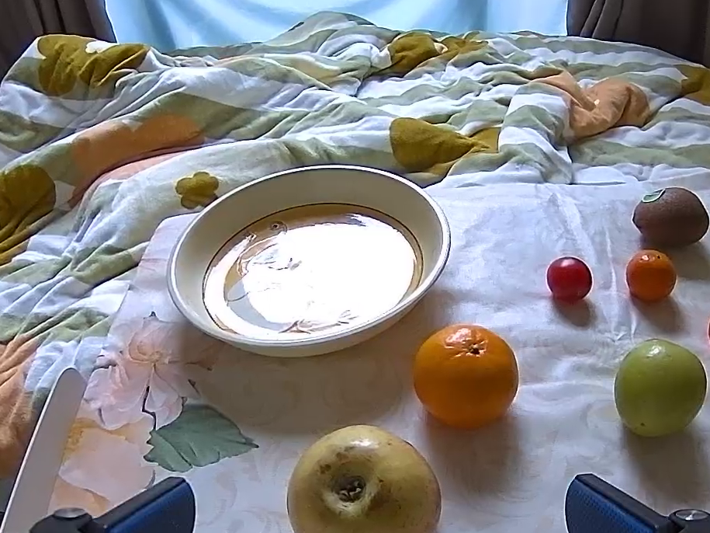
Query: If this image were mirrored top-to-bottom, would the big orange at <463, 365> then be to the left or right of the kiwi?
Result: Left
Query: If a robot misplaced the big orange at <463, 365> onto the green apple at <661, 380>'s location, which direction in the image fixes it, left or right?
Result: Left
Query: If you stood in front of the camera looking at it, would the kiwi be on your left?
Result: Yes
